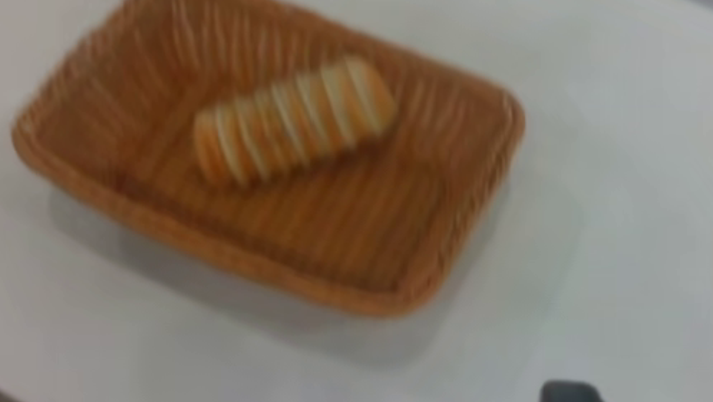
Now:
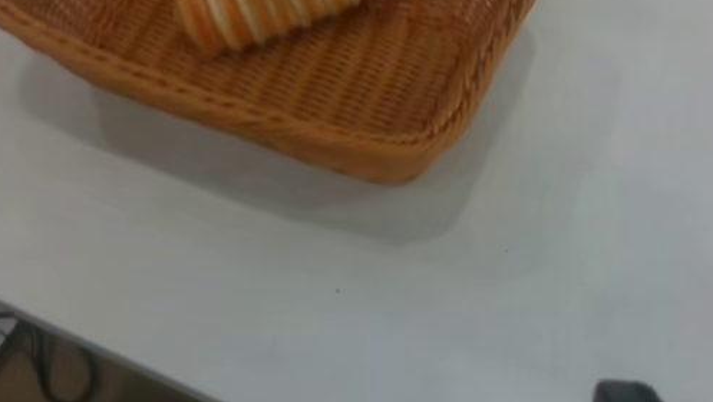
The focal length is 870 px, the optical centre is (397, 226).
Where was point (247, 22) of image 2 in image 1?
[255, 163]
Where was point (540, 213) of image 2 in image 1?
[501, 350]
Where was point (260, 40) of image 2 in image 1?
[265, 178]
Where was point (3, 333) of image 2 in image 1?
hidden
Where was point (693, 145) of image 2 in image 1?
[641, 294]
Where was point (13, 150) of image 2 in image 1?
[42, 264]
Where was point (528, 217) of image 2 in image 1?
[491, 354]
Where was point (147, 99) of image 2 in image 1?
[164, 245]
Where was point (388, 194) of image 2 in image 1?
[369, 324]
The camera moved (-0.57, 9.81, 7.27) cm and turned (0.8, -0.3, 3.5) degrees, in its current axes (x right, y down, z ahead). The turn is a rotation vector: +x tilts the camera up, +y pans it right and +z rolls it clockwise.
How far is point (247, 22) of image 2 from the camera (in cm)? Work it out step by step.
Match in image 1: (255, 163)
Lens distortion: small
Without the rotation = (255, 163) rotated by (-0.8, 0.3, -3.5) degrees = (257, 184)
Disparity in y = 184 - 22 = 162 px
Pixels from centre = 184 - 226 = -42 px
Depth = (focal length * move down - pixels from centre * move ahead) / disparity = (870 * 9.81 - (-42) * 7.27) / 162 = (8534.7 - (-305.34)) / 162 = 8840.04 / 162 = 54.6 cm
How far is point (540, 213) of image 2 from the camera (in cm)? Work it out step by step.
Match in image 1: (501, 350)
Lens distortion: small
Without the rotation = (501, 350) rotated by (-0.8, 0.3, -3.5) degrees = (514, 356)
Disparity in y = 356 - 213 = 143 px
Pixels from centre = 356 - 226 = 130 px
Depth = (focal length * move down - pixels from centre * move ahead) / disparity = (870 * 9.81 - 130 * 7.27) / 143 = (8534.7 - 945.1) / 143 = 7589.6 / 143 = 53.1 cm
